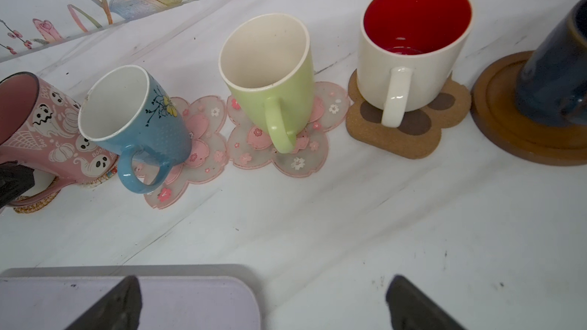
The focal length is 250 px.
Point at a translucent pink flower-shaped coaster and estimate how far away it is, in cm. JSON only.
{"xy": [198, 153], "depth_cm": 32.0}
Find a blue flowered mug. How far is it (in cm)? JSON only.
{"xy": [137, 117], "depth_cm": 22.7}
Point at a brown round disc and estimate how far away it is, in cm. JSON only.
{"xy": [517, 130], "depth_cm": 22.1}
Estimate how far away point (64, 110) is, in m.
0.274
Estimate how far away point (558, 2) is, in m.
0.267
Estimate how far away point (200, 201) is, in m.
0.293
